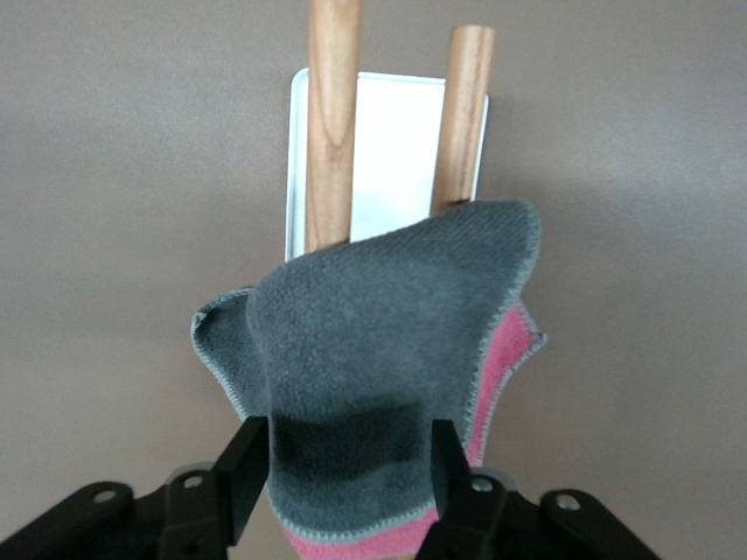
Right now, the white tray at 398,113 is 18.1 centimeters from the gripper tips.
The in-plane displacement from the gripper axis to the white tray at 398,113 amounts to 2.2 centimeters to the right and 14.9 centimeters up.
